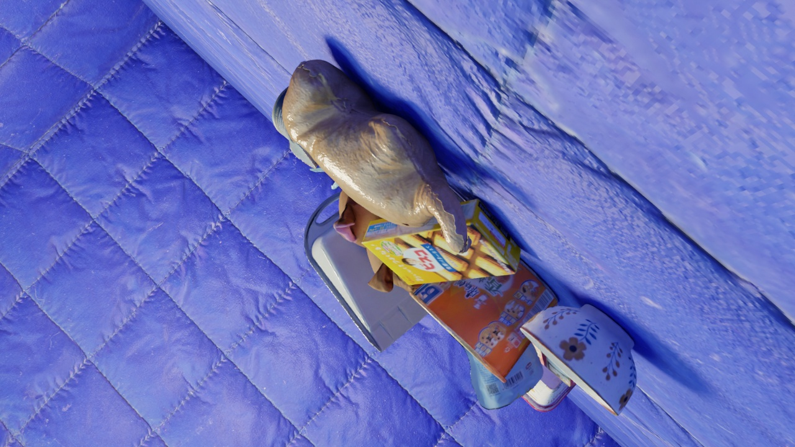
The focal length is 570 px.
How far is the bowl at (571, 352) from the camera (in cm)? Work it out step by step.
Endpoints: (525, 322), (632, 395)
True size ≈ 12.0 cm
Size in the image = √((632 - 525)² + (395 - 322)²) = 130 px
Depth = focal length · true size / size in the image = 570 · 12.0 / 130 = 52.6 cm
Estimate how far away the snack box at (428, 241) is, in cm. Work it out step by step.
Endpoints: (366, 248), (504, 233)
True size ≈ 14.1 cm
Size in the image = √((504 - 366)² + (248 - 233)²) = 139 px
Depth = focal length · true size / size in the image = 570 · 14.1 / 139 = 57.8 cm
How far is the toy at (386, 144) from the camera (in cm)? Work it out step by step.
Endpoints: (283, 101), (469, 244)
True size ≈ 20.8 cm
Size in the image = √((469 - 283)² + (244 - 101)²) = 235 px
Depth = focal length · true size / size in the image = 570 · 20.8 / 235 = 50.5 cm
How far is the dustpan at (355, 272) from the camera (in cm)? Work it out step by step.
Endpoints: (312, 213), (402, 335)
True size ≈ 26.5 cm
Size in the image = √((402 - 312)² + (335 - 213)²) = 152 px
Depth = focal length · true size / size in the image = 570 · 26.5 / 152 = 99.4 cm
